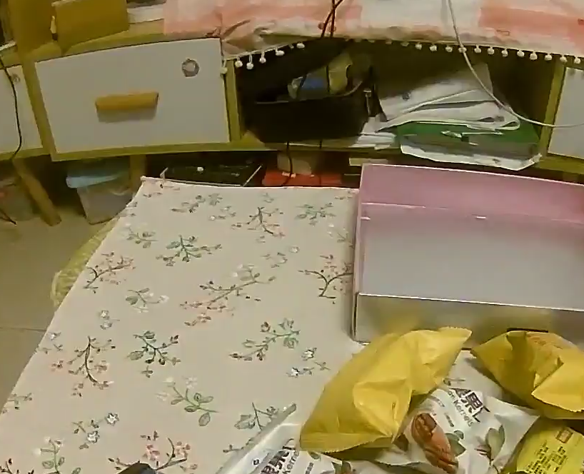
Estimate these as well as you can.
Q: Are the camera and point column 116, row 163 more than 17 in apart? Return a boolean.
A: True
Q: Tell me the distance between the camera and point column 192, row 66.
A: 33.5 in.
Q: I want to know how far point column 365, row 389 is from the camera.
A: 10.9 in.
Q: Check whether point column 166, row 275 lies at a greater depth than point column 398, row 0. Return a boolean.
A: False
